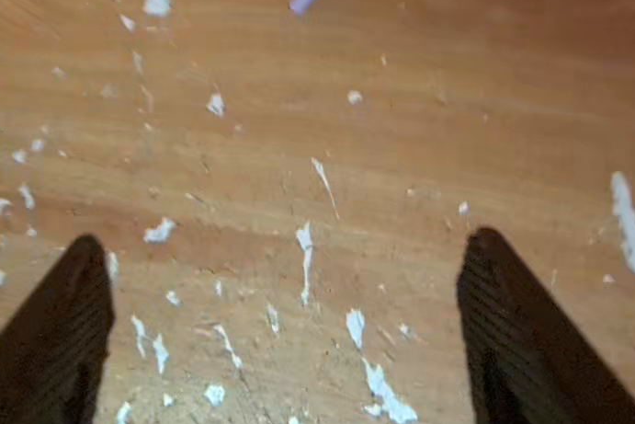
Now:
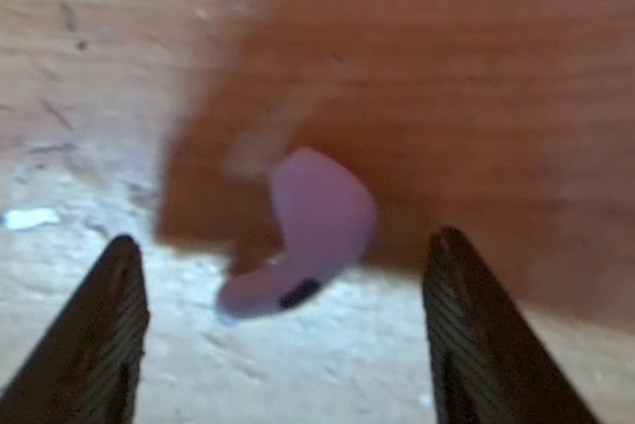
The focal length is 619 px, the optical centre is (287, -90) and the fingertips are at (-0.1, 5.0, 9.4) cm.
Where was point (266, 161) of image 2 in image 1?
out of view
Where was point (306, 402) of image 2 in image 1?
[329, 66]
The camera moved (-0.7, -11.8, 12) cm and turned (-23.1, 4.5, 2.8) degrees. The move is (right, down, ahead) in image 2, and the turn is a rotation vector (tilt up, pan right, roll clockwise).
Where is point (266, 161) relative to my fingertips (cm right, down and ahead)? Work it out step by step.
Same point in image 1: out of view, so can't triangulate
Estimated depth: about 10.0 cm
Right of the camera: about -0.3 cm
Down from the camera: about 3.8 cm
Offset = (right, down, depth) - fingertips = (-0.3, 3.8, 10.0) - (-0.1, 5.0, 9.4) = (-0.2, -1.2, 0.6) cm
Between the fingers? maybe
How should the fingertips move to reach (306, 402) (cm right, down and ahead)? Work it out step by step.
Same point in image 1: (329, 66)
Lens distortion: small
Without the rotation = (329, 66) rotated by (23.1, -4.5, -2.8) degrees = (281, -189)
Parallax in y = -189 - 402 = -591 px
Pixels from centre = -189 - (-90) = -99 px
Depth = (focal length * move down - pixels from centre * move ahead) / parallax = (619 * (-11.8) - (-99) * 12) / (-591) = (-7304.2 - (-1188)) / (-591) = -6116.2 / (-591) = 10.3 cm
Right of the camera: about 0.3 cm
Down from the camera: about 7.7 cm
Offset = (right, down, depth) - fingertips = (0.3, 7.7, 10.3) - (-0.1, 5.0, 9.4) = (0.4, 2.7, 0.9) cm
Between the fingers? no
